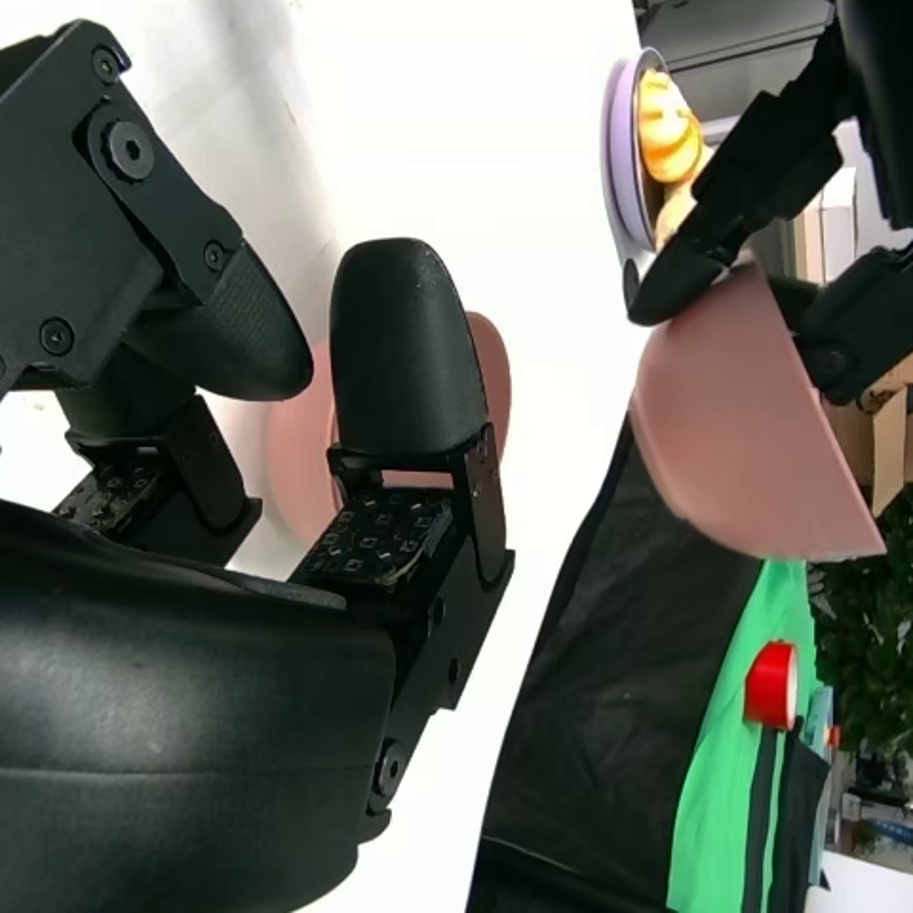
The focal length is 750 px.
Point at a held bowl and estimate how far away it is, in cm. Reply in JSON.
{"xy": [738, 447], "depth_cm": 26.8}
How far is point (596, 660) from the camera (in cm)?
84.5
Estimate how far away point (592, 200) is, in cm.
69.3
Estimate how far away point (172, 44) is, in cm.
28.8
